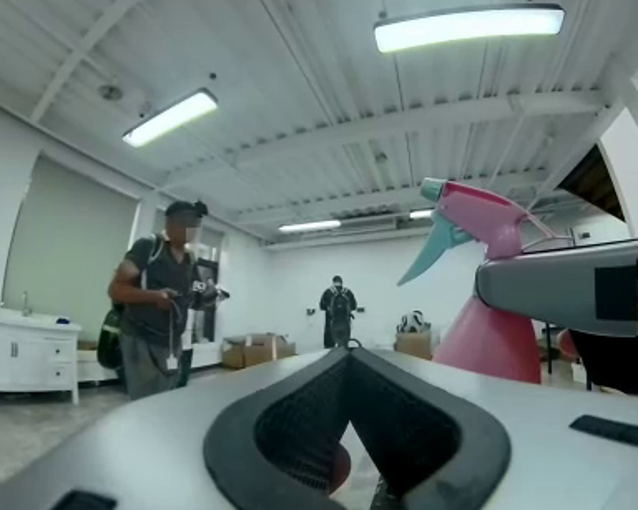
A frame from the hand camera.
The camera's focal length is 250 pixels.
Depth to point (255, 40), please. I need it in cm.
140 cm
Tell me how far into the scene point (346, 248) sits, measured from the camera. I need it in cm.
529 cm
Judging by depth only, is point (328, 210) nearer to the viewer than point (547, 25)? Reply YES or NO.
NO
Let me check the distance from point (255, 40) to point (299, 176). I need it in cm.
213 cm
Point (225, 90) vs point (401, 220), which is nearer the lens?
point (225, 90)
